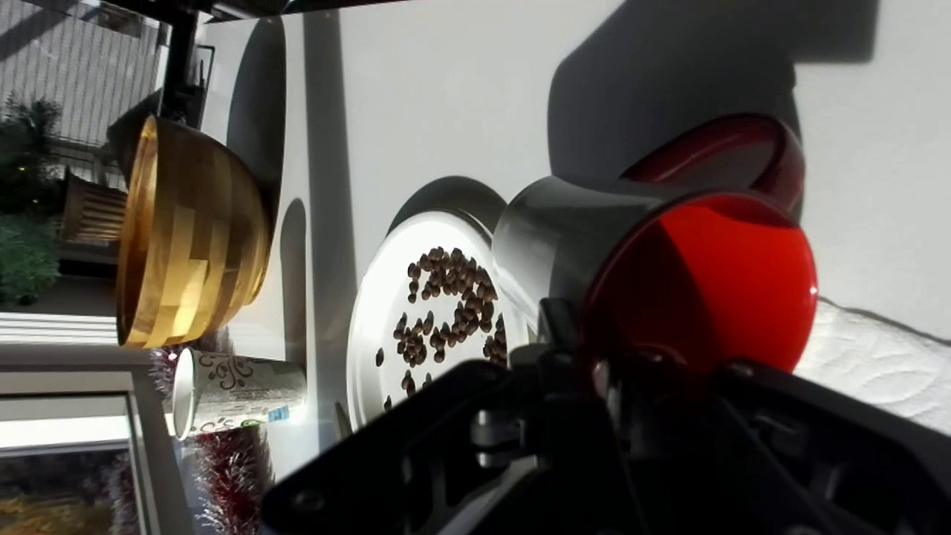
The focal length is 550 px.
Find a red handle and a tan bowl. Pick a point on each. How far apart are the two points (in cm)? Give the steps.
Red handle: at (734, 131), depth: about 21.3 cm
Tan bowl: at (196, 227), depth: about 62.8 cm
Difference in the image plane: about 42.5 cm
Depth difference = 62.8 - 21.3 = 41.5 cm
Distance = sqrt(difference in the image plane^2 + depth difference^2) = sqrt(42.5^2 + 41.5^2) = 59.4 cm
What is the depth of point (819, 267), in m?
0.214
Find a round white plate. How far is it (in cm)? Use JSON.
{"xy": [434, 229], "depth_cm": 40.6}
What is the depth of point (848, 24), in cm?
21.2
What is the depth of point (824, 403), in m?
0.108
